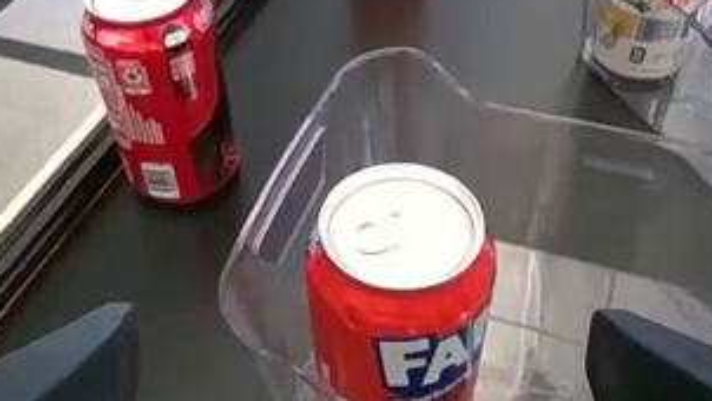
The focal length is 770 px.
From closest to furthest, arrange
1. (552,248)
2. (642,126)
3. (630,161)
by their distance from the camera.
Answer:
(630,161) → (552,248) → (642,126)

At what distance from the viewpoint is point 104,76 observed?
36.6 cm

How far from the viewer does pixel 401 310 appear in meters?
0.24

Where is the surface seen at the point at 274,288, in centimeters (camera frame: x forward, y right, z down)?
(29.8, -3.2, 3.5)

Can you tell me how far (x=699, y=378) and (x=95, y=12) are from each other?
0.33 m

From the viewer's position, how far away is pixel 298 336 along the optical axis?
12.29 inches

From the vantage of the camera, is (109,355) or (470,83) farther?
(470,83)

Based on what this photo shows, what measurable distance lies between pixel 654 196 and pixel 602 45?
158mm

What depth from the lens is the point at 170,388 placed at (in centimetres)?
35.6

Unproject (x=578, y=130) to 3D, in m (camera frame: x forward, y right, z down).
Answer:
(0.349, 0.098, -0.031)

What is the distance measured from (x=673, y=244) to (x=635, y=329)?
315 mm

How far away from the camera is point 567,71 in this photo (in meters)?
0.51

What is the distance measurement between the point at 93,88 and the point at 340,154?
1536mm

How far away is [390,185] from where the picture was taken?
0.858ft

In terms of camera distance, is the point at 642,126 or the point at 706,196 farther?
the point at 642,126

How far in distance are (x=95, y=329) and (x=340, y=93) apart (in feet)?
0.83

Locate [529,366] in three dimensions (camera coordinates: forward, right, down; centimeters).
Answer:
(36.1, 8.0, 7.8)

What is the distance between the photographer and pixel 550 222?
0.39 m

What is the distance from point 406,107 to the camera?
36.4 cm

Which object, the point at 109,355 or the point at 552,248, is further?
the point at 552,248

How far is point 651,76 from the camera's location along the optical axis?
0.48 meters

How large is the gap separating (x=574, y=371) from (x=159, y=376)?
7.68 inches

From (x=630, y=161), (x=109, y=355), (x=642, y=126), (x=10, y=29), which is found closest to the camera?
(x=109, y=355)
